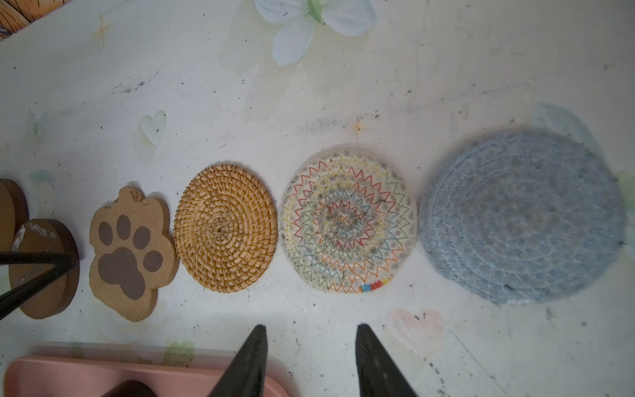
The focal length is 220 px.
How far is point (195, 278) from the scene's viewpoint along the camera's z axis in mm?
209

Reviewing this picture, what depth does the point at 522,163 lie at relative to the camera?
0.464 ft

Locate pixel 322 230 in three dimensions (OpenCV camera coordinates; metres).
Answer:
(0.009, 0.015, 0.173)

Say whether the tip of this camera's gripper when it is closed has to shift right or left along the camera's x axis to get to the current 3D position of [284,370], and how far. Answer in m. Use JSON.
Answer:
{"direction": "left", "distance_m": 0.021}

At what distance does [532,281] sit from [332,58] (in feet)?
0.666

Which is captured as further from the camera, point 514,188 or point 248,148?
point 248,148

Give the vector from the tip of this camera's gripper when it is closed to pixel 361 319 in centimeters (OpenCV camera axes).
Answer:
(4.0, 2.9, 7.6)

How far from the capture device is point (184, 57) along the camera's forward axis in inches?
8.74

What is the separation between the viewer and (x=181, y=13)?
0.223 m

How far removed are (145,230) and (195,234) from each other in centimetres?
6.0

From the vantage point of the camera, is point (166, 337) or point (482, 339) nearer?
point (482, 339)

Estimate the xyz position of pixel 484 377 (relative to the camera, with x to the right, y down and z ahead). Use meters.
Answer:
(0.116, 0.105, 0.148)

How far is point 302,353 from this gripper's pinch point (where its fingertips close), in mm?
107

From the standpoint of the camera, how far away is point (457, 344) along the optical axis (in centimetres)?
15.3

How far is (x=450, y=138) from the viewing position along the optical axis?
15.6cm

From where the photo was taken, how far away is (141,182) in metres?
0.234

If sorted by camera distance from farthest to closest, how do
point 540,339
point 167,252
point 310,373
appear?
point 167,252 > point 310,373 > point 540,339

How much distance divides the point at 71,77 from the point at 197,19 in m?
0.184

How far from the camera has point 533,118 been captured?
143 mm

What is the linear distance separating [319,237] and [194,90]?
7.18 inches

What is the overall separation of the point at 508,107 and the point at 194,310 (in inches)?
11.59

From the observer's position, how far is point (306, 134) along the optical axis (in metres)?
0.185

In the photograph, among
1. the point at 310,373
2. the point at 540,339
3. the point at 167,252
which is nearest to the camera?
the point at 540,339

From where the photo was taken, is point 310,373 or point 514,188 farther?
point 310,373

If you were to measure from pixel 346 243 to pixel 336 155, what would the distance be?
2.52 inches

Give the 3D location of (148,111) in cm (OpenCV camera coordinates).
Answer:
(-17.2, -9.7, 23.4)

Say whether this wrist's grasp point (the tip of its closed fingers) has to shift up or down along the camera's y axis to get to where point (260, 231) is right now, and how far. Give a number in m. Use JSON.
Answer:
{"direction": "up", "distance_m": 0.033}
